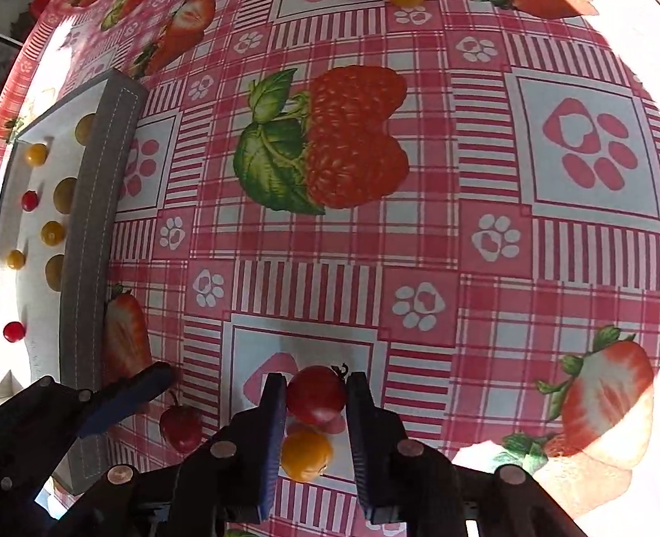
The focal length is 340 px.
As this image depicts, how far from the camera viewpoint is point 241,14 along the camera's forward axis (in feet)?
0.590

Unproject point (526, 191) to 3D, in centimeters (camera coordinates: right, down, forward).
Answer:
(7.8, -3.2, 11.7)

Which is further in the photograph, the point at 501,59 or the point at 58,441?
the point at 501,59

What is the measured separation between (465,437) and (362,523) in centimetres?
6.1

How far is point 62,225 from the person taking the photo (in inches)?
8.22

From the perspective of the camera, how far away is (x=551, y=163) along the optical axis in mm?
114

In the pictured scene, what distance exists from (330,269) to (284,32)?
144 millimetres

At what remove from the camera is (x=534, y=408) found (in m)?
0.106

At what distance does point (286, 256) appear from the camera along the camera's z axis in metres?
0.146

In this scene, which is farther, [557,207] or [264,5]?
[264,5]

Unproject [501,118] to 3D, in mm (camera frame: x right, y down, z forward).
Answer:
(73, -65, 122)

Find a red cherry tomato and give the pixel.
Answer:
[316, 395]

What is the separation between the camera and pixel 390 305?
0.130 m

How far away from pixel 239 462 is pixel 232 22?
9.66 inches

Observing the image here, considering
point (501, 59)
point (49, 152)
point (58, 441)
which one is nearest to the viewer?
point (58, 441)

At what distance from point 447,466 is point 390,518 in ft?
0.060

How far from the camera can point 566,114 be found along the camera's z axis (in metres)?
0.113

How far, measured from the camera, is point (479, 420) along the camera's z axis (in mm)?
113
